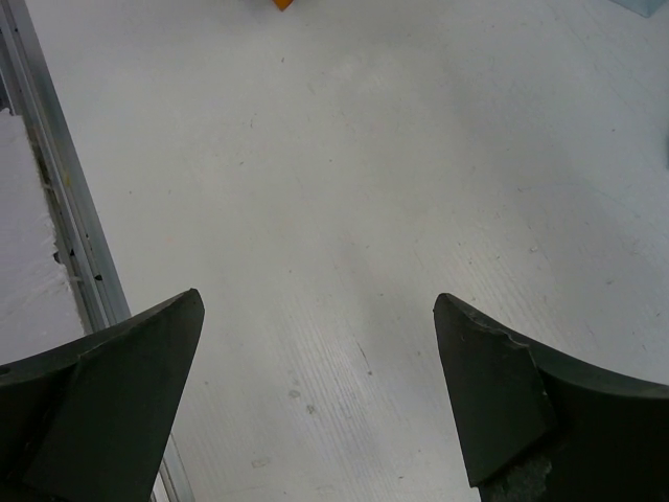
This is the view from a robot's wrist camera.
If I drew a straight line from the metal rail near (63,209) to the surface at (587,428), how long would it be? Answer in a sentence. It comes to 417 millimeters.
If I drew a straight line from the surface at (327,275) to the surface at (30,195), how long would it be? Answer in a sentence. It comes to 289 millimeters.
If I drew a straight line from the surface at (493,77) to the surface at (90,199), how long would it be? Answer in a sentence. It comes to 339 millimeters.
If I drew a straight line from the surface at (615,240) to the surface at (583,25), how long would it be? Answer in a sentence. It comes to 147 millimeters.
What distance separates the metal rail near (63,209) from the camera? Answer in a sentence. The depth is 362 millimeters.
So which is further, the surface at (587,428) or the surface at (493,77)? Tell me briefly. The surface at (493,77).
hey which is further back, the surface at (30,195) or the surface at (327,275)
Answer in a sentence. The surface at (30,195) is farther.
